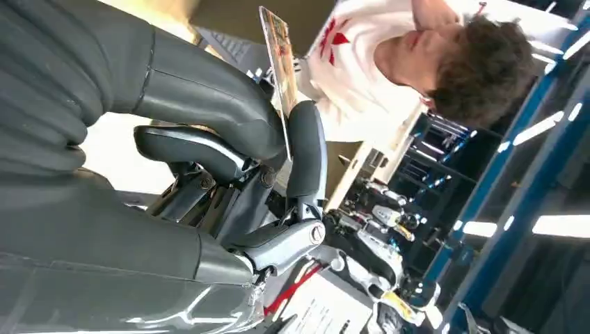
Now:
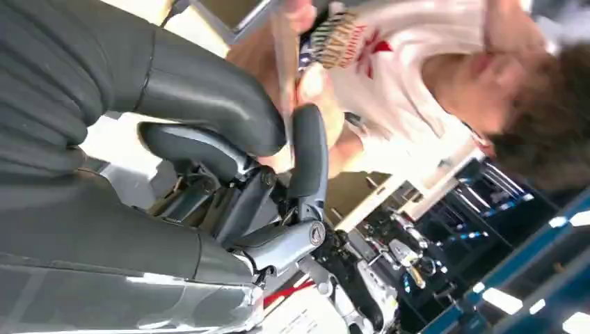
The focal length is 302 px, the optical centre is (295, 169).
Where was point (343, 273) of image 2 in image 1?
[347, 246]
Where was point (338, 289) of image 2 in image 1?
[348, 259]
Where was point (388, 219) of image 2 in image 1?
[364, 189]
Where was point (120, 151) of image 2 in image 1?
[166, 181]
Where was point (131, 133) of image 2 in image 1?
hidden
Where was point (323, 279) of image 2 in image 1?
[333, 255]
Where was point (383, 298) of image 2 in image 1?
[388, 255]
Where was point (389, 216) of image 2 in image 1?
[364, 186]
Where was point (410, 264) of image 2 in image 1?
[395, 223]
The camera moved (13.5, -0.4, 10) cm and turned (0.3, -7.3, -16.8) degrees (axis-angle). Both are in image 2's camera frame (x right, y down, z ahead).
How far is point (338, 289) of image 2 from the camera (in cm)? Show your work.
Match in image 1: (348, 259)
Lens distortion: small
Without the rotation = (348, 259) rotated by (-0.3, 7.3, 16.8) degrees = (359, 280)
Disparity in x = 359 - 338 = 21 px
Pixels from centre = 359 - 295 = 64 px
Depth = (focal length × move right - pixels from centre × move ahead) / disparity = (302 × 13.5 - 64 × 10) / 21 = (4077 - 640) / 21 = 3437 / 21 = 163.7 cm
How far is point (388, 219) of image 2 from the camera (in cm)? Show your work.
Match in image 1: (364, 189)
Lens distortion: small
Without the rotation = (364, 189) rotated by (-0.3, 7.3, 16.8) degrees = (396, 217)
Disparity in x = 396 - 388 = 8 px, too small to triangulate
Depth by eye ≈ 407.3 cm
